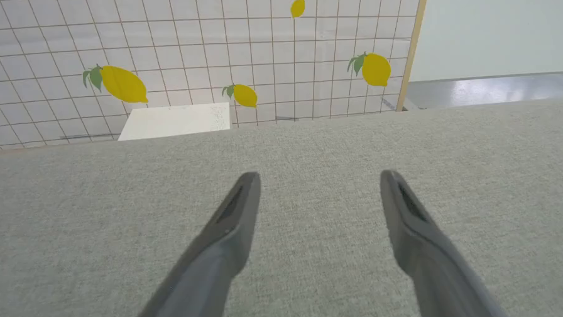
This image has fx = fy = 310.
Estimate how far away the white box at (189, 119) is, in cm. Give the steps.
Physical size ≈ 22.4 cm
Edges: (124, 125), (229, 116)
Apparent size = √((229 − 124)² + (125 − 116)²) = 105 px
Distance from the camera = focal length × physical size ÷ apparent size = 310 × 22.4 ÷ 105 = 66.1 cm
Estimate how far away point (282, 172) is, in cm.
21.0
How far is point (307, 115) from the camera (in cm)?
82.5
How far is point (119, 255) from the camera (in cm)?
15.3
